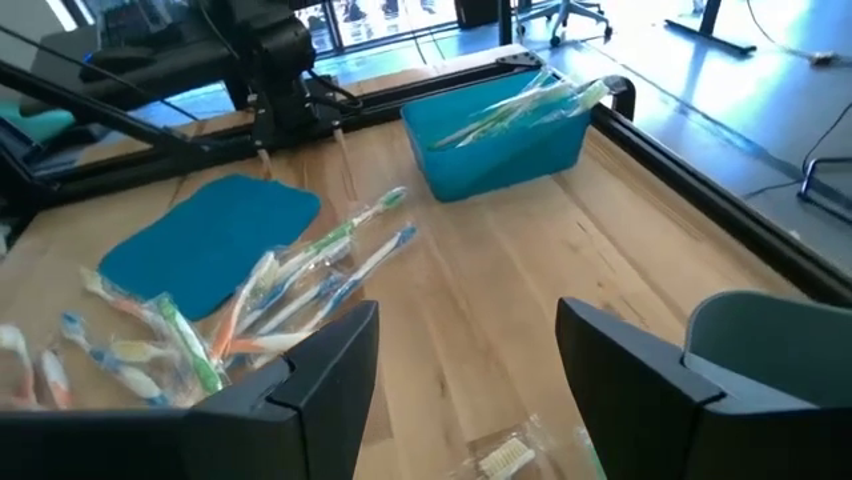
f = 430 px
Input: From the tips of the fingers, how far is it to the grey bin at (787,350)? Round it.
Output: The grey bin at (787,350) lies roughly 23 centimetres from the fingertips.
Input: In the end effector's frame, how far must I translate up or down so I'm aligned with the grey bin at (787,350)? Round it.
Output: The gripper's vertical error to the grey bin at (787,350), expressed in its own frame, is 9 centimetres down.
